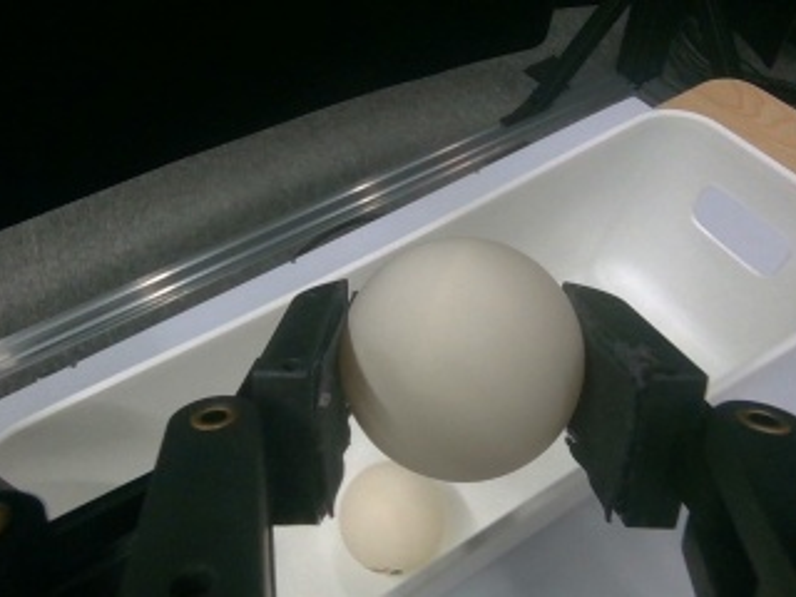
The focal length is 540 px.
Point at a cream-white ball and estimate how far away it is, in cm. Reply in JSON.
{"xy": [461, 354], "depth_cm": 8.0}
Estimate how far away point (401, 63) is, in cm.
115.9
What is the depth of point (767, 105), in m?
0.375
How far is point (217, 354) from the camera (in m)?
0.178
